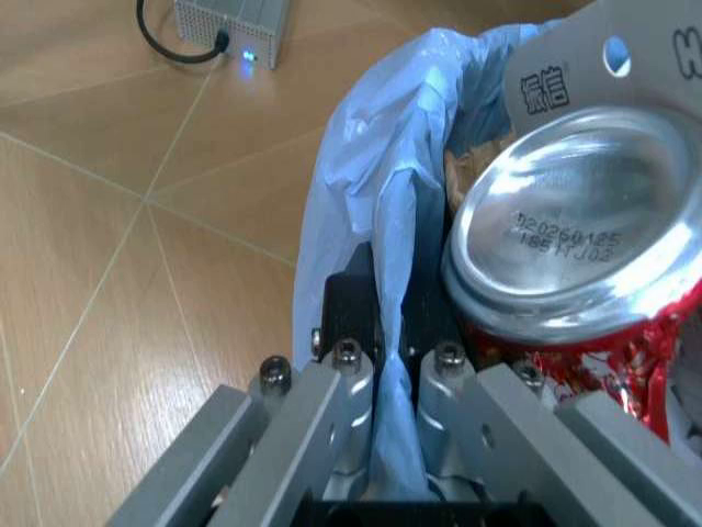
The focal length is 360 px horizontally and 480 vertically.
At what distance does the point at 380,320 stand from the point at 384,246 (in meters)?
0.016

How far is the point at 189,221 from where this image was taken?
409 mm

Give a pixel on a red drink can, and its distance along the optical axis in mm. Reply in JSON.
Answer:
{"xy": [580, 254], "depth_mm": 94}

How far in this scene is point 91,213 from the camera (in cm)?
38.7

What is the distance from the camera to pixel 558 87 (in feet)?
0.388

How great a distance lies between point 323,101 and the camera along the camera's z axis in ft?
1.700

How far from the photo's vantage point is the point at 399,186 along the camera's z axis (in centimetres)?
10.2

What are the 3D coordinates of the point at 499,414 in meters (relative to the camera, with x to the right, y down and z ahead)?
(0.031, 0.022, 0.072)

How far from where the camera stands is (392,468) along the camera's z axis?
0.090 m

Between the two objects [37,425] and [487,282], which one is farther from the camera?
[37,425]

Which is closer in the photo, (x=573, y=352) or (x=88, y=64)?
(x=573, y=352)

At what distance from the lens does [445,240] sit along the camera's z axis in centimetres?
12.0

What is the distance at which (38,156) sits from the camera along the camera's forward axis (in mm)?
395

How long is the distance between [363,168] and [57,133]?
0.453 metres

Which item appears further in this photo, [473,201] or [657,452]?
[473,201]

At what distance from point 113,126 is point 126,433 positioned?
27.6 cm

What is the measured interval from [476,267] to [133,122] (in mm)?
470

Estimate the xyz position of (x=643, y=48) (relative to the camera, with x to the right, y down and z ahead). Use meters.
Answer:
(0.083, -0.046, 0.099)
